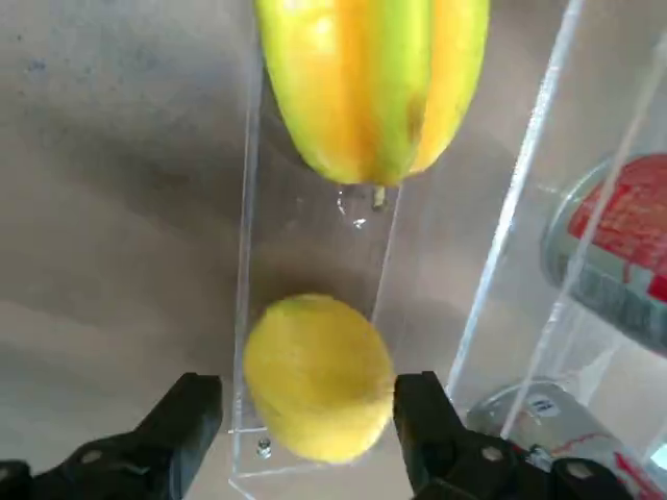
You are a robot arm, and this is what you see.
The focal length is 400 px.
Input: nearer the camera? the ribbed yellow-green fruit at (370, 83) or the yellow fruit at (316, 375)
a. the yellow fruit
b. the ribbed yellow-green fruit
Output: b
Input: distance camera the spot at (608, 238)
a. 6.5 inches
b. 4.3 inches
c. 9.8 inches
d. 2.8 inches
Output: b
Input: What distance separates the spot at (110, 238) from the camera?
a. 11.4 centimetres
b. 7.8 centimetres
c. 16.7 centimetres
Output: c
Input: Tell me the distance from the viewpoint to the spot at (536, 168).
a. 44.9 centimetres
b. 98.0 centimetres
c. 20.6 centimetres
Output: c
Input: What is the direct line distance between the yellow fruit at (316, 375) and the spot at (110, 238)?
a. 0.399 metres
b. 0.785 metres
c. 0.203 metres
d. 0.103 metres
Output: d
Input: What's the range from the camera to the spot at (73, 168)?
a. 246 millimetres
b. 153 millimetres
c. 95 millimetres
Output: b
